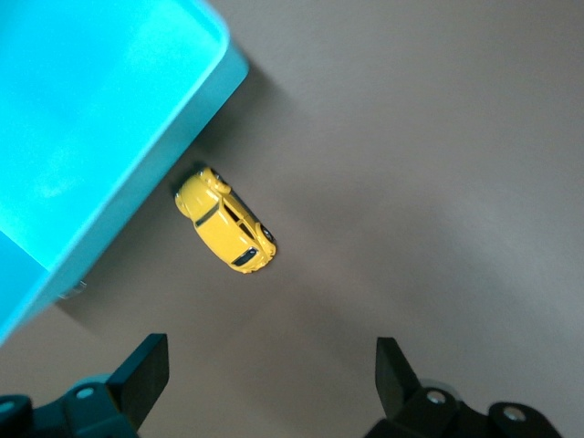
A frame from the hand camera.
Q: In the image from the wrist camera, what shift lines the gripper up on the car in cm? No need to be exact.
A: left by 5 centimetres; up by 4 centimetres
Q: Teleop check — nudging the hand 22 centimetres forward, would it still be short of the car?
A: no
